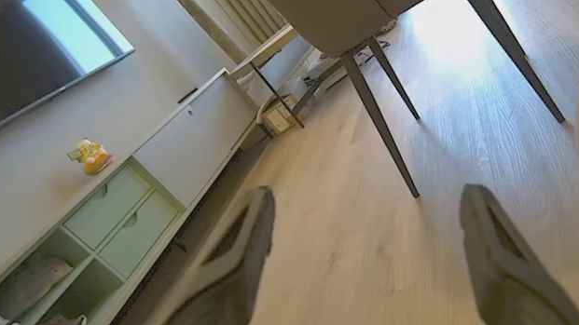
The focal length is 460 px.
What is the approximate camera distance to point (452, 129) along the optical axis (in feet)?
4.199

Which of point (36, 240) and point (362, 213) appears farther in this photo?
point (36, 240)

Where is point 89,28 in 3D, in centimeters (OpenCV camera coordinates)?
(-108.5, -74.3, 265.6)

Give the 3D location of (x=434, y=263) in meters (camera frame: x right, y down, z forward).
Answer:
(0.289, 0.201, 0.897)

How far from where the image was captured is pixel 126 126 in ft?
8.293

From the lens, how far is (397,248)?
40.44 inches

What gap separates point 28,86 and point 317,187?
1436 millimetres

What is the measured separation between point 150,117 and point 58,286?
120.1 centimetres

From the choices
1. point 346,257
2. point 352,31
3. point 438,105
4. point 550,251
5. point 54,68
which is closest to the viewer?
point 550,251

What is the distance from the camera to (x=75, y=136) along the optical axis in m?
2.289

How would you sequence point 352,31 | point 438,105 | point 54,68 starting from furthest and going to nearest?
1. point 54,68
2. point 438,105
3. point 352,31

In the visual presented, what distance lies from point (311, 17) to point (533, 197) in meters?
0.578

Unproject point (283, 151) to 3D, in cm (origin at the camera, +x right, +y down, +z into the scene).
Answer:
(-2.3, -5.8, 244.2)

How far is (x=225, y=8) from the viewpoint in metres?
3.361

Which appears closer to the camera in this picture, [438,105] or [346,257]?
[346,257]

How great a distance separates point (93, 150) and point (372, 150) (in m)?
1.259

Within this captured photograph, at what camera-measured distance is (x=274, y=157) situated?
8.149 ft

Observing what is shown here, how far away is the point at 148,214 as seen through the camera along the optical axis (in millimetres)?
1906

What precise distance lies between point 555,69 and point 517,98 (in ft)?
0.405

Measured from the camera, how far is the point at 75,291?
69.70 inches

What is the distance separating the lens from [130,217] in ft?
6.037

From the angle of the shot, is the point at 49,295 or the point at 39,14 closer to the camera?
the point at 49,295

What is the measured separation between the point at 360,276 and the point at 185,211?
3.789 ft
